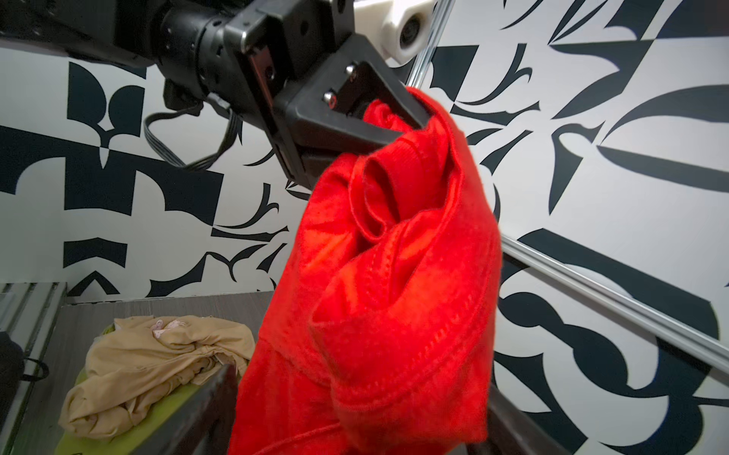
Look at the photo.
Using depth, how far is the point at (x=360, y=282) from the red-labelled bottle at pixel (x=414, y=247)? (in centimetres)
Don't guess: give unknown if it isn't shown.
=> unknown
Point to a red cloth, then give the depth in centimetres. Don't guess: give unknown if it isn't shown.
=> (x=375, y=276), 8.4 cm
